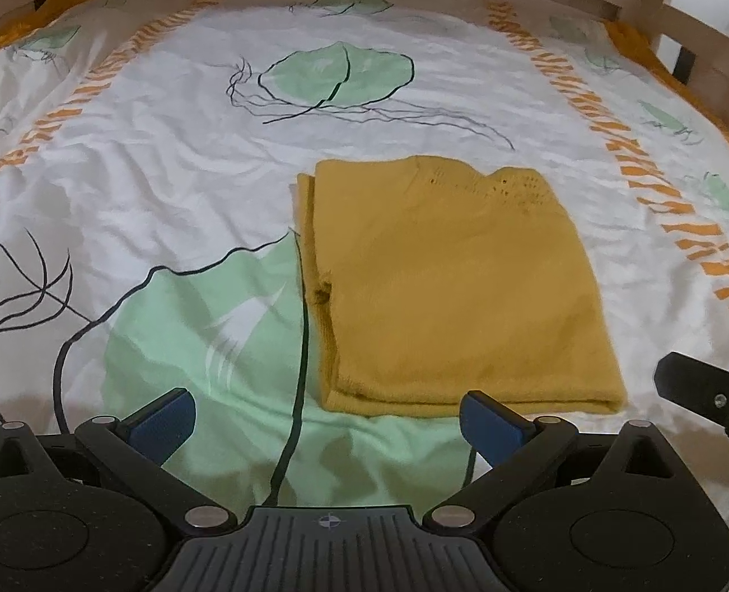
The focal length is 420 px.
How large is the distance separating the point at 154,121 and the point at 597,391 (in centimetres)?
49.7

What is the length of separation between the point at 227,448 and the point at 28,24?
3.612 feet

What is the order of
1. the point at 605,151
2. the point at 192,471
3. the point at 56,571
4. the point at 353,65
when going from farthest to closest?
the point at 353,65 → the point at 605,151 → the point at 192,471 → the point at 56,571

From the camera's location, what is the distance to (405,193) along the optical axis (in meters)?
0.30

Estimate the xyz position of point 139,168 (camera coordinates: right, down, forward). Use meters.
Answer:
(-0.212, -0.123, 0.343)

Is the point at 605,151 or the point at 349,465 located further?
the point at 605,151

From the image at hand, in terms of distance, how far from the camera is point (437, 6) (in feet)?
2.85

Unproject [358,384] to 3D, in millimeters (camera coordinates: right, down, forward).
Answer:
(-2, 42, 194)

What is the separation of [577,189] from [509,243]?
17.5cm

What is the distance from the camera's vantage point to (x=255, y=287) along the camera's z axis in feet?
0.84

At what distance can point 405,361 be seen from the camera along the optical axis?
0.21 meters

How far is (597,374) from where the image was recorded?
0.710ft

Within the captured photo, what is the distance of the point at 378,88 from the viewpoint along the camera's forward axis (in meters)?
0.49

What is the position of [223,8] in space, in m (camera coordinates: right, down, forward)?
(-0.325, -0.705, 0.795)

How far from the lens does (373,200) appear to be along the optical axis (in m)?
0.29

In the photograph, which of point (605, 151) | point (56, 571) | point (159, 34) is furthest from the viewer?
point (159, 34)

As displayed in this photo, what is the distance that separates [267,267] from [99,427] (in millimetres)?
198

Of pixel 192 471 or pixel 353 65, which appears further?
pixel 353 65

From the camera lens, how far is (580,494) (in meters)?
0.06

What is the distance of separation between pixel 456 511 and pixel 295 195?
30.3 centimetres

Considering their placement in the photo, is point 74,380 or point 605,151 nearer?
point 74,380

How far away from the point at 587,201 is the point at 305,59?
1.512 ft

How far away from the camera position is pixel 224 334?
0.755 ft
